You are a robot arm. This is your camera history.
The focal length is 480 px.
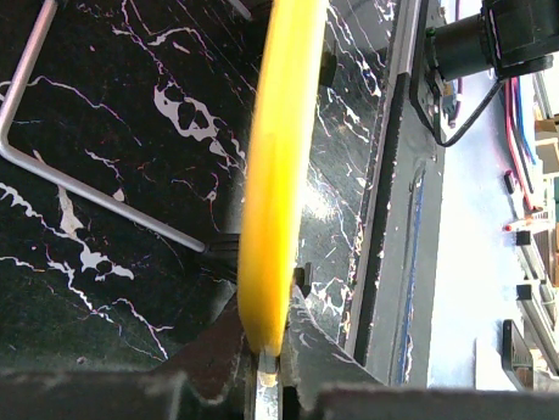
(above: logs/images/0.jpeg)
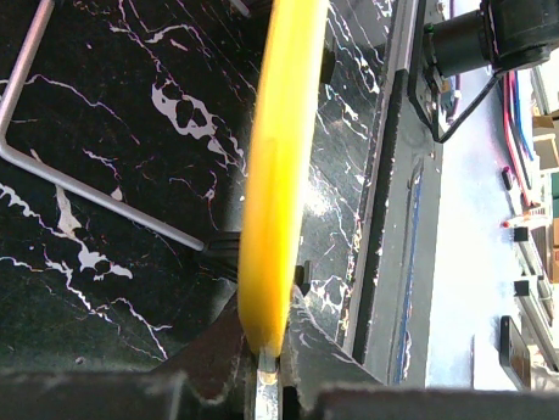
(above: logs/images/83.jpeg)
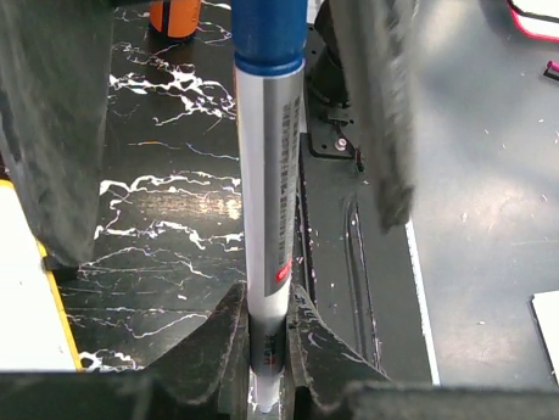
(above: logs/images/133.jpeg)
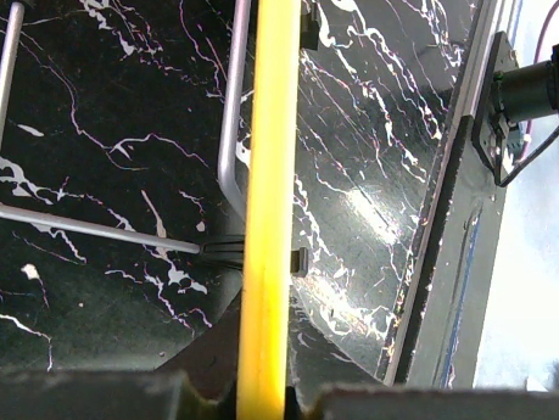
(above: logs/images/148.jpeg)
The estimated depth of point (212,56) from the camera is 278 millimetres.
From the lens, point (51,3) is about 213 millimetres away.
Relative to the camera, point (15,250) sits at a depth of 190 millimetres.
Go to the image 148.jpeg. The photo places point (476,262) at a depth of 512 millimetres.
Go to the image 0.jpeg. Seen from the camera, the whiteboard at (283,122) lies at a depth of 82 millimetres.
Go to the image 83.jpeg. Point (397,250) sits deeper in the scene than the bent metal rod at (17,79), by 257 millimetres.
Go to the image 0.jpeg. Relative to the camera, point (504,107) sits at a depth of 925 millimetres.
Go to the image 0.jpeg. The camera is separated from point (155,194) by 223 millimetres.
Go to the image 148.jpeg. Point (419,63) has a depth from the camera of 468 millimetres.
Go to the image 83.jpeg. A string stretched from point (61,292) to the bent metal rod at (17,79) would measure 81 millimetres.
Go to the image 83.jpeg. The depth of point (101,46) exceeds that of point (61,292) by 31 millimetres.
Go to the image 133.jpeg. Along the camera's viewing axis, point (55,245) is 81 millimetres out.
